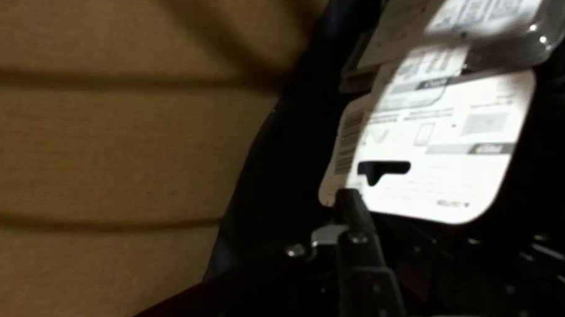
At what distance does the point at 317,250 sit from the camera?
128mm

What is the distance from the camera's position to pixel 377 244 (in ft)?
0.41

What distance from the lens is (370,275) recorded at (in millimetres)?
101

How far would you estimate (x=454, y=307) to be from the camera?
94 millimetres

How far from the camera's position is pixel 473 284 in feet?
0.33
